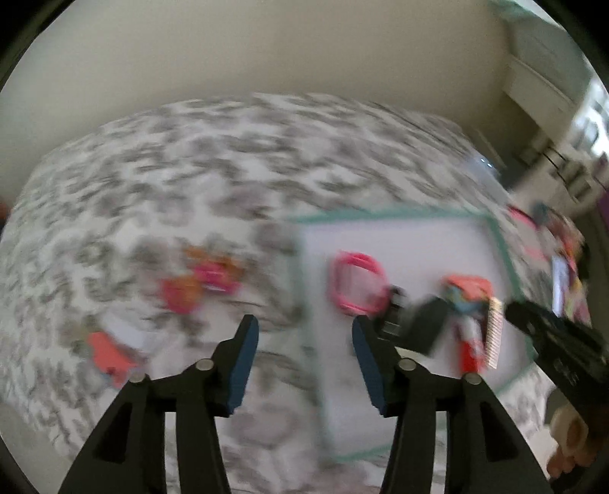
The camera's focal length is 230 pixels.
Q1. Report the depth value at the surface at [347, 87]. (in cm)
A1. 40.2

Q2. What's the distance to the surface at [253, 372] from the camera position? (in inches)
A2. 7.6

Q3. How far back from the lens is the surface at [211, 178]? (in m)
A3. 0.277

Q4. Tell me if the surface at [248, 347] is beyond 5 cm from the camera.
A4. yep

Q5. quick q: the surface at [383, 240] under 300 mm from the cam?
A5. yep

